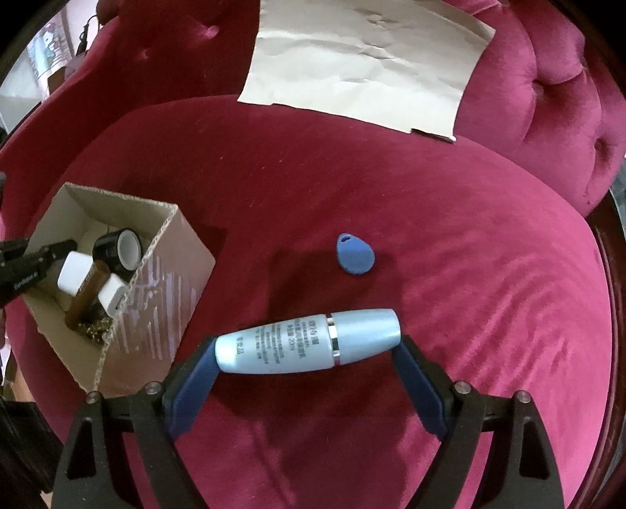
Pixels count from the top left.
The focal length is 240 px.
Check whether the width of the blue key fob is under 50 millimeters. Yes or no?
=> Yes.
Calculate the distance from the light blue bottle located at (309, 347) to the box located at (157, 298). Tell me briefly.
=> ~91 millimeters
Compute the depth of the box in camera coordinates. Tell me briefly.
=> Estimated at 118 millimeters.
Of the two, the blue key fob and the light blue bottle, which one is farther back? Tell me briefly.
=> The blue key fob.
